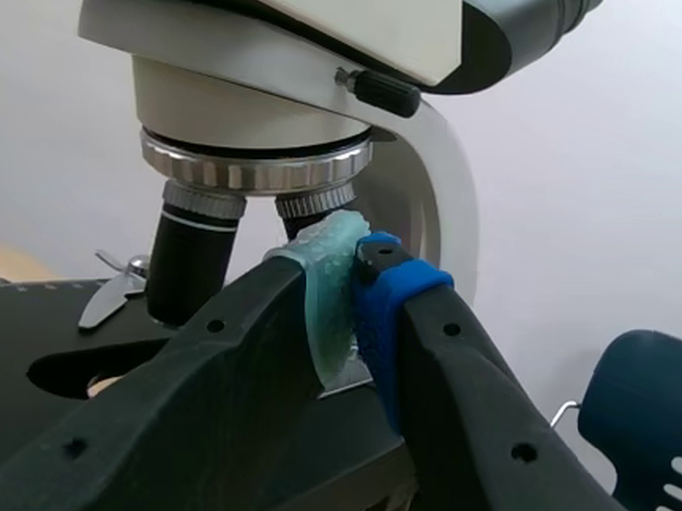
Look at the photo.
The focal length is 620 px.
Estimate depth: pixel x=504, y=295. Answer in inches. It's 46.2 in away.
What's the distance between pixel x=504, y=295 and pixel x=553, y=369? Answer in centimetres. roughly 17.2 cm
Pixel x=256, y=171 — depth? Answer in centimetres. 16.6 cm.
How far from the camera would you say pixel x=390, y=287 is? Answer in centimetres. Approximately 10.3 cm.
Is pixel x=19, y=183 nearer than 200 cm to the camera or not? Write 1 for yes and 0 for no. 1
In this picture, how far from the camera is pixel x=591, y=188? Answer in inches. Roughly 43.0 in from the viewpoint.
